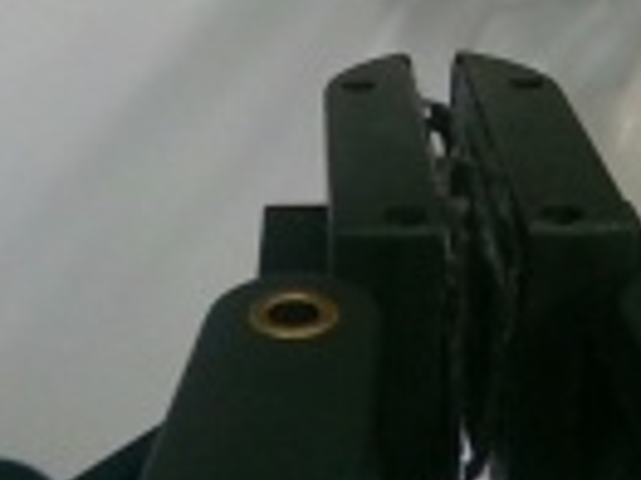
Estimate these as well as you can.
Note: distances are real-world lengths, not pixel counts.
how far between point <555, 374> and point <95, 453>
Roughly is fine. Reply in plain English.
Going straight from point <555, 374> to point <95, 453> covers 139mm.

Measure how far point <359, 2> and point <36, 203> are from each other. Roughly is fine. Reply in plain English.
Taking depth into account, point <359, 2> and point <36, 203> are 95mm apart.

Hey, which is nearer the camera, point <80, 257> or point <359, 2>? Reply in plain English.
In the depth comparison of point <80, 257> and point <359, 2>, the closer one is point <80, 257>.

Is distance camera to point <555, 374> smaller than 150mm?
yes

